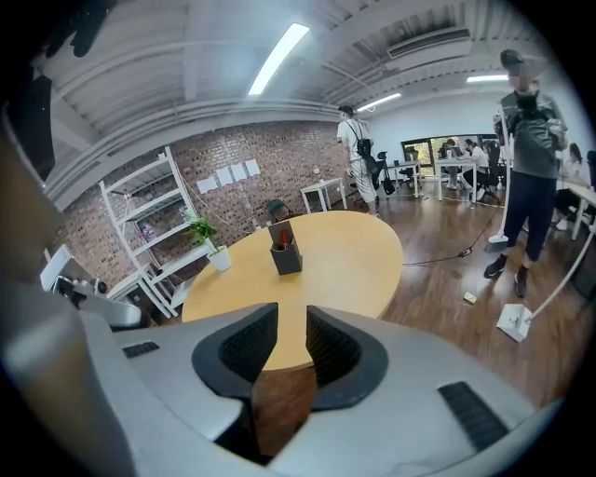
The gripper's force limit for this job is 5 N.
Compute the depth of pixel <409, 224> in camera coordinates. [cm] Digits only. 171
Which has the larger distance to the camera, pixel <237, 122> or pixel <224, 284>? pixel <237, 122>
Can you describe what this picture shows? An open gripper faces a round wooden table with a dark pen holder and a potted plant near its edge, in an office with a brick wall, white shelves and several people in the background.
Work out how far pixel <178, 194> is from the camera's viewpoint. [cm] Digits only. 145
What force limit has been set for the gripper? The gripper's force limit is set to 5 N.
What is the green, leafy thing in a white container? A potted plant
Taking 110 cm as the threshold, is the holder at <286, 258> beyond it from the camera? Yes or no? no
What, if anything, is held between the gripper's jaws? The gripper's jaws are open and holding nothing.
